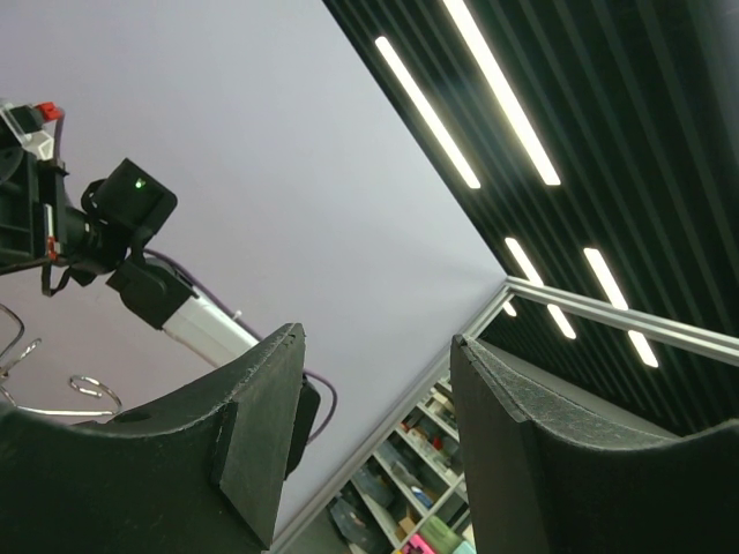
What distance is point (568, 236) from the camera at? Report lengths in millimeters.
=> ~2847 mm.
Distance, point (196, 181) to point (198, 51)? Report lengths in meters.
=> ~0.209 m.
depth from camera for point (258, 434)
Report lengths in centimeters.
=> ~9.4 cm.
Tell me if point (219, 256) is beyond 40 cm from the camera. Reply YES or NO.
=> YES.
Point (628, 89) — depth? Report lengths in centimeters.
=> ~173.7 cm.
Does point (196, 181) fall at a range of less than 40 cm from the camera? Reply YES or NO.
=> NO.
